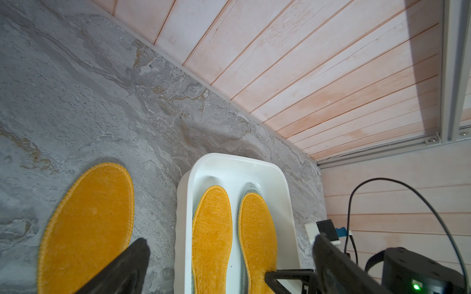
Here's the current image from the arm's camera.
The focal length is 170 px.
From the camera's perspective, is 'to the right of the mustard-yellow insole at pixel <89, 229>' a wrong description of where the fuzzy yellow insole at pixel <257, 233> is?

No.

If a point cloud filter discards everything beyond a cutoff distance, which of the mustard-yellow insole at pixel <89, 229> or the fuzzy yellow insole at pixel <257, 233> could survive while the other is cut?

The mustard-yellow insole.

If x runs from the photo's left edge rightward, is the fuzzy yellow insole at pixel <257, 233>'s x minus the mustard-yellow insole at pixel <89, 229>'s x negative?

No.

